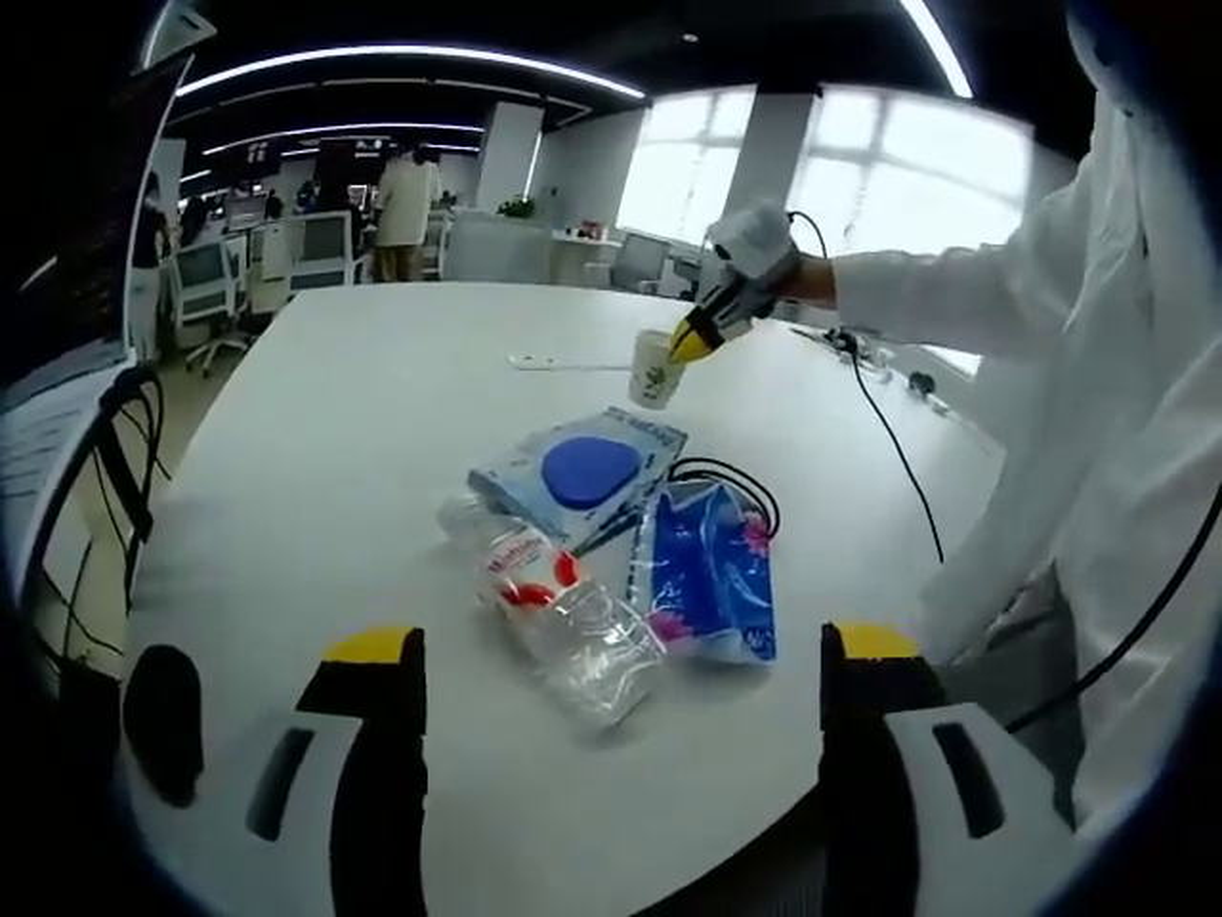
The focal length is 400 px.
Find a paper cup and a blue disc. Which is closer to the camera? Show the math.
Paper cup: at (655, 377), depth ≈ 45.2 cm
Blue disc: at (587, 469), depth ≈ 36.3 cm
Comparison: 36.3 < 45.2
Closer to the camera: blue disc
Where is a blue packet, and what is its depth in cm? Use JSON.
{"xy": [697, 574], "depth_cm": 25.6}
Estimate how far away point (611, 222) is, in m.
4.352
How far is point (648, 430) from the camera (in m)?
0.431
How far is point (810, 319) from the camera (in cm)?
250.2
